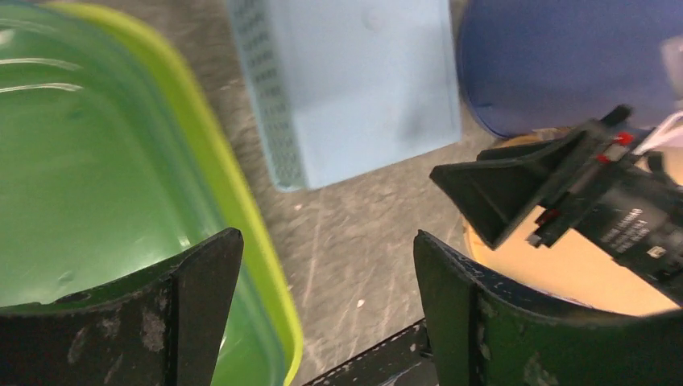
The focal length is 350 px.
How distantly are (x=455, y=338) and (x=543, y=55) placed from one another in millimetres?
401

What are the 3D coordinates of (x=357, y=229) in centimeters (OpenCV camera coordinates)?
(2.1, 4.3, 43.5)

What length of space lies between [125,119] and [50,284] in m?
0.153

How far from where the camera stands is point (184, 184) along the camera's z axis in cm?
31.7

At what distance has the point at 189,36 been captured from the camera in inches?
12.33

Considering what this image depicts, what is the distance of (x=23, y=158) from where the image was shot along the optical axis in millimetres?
268

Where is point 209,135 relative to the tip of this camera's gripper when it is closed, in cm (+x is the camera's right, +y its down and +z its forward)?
(-9.2, -6.2, 11.0)

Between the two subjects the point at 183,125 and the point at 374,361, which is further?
the point at 374,361

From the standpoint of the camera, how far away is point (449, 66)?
0.358 metres

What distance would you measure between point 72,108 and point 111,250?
0.124 m

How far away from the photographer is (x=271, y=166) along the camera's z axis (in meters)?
0.364

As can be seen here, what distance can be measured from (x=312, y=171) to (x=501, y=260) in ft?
1.108

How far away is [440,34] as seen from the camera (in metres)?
0.346

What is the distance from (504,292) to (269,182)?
1.031 feet

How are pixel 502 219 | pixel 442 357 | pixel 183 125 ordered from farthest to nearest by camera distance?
pixel 183 125 → pixel 502 219 → pixel 442 357

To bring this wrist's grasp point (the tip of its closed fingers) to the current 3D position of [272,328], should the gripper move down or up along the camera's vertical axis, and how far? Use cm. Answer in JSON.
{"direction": "down", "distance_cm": 11.2}

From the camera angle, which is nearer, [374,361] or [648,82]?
[648,82]

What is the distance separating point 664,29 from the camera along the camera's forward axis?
303 mm

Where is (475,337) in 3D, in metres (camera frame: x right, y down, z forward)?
(0.032, 0.034, 0.081)

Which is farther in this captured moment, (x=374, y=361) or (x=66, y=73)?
(x=374, y=361)

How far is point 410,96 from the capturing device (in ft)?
1.114

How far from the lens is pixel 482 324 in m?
0.078

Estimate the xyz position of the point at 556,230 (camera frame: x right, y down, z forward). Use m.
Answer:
(0.149, 0.024, 0.239)

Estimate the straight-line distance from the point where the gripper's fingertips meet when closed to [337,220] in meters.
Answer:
0.270

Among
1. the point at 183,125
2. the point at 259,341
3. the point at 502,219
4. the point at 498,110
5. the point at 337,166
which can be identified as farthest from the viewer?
the point at 498,110

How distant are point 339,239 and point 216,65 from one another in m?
0.233

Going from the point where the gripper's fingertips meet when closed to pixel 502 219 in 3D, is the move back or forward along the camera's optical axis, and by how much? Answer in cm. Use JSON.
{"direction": "forward", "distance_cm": 9.9}
